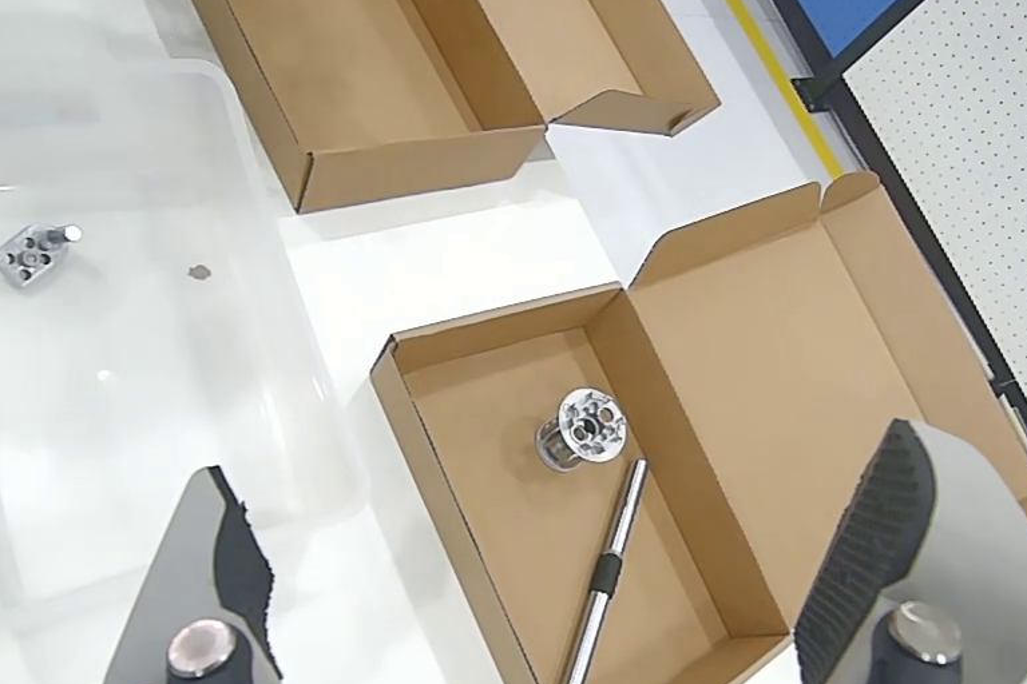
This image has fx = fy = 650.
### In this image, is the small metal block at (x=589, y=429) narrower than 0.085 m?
Yes.

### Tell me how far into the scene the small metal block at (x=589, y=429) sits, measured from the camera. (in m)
0.474 m.

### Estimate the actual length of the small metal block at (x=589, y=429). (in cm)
7.2 cm.

